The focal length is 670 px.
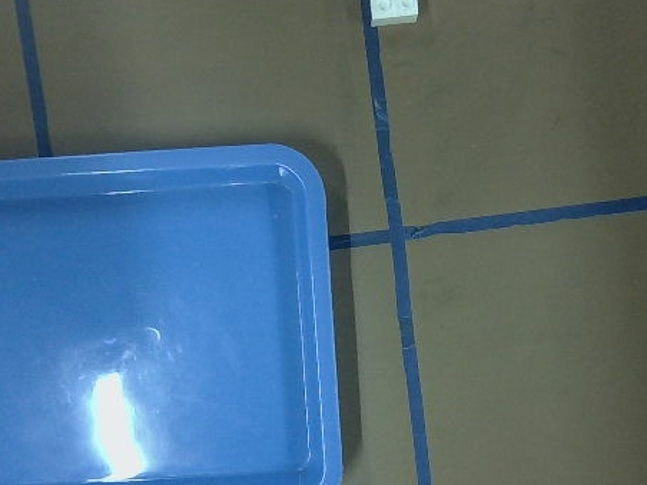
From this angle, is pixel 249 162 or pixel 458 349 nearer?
pixel 249 162

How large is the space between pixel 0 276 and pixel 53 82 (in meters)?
0.147

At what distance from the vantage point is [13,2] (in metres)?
0.490

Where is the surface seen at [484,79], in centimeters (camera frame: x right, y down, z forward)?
(11.4, -11.6, 47.5)

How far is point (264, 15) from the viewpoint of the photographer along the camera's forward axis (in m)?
0.481

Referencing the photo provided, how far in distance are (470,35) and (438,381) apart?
251 millimetres

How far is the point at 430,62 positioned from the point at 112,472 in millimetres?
384

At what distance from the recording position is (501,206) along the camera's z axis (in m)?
0.479

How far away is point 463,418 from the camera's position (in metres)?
0.488

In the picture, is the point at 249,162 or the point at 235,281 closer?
the point at 249,162

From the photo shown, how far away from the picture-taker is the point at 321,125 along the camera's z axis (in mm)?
482

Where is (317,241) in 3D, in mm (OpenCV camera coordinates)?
(-4, -1, 456)

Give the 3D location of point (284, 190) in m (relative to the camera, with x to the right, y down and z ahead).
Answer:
(-0.028, -0.037, 0.481)

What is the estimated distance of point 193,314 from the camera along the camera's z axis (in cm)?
49.3

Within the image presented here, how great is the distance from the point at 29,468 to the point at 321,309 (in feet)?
0.848

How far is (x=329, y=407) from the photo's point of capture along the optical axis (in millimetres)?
462

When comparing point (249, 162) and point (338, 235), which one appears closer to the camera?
point (249, 162)

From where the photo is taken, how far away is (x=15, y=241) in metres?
0.497

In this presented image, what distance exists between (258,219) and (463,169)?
15.2 cm

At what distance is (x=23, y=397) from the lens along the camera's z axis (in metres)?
0.503

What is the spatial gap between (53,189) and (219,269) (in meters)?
0.129
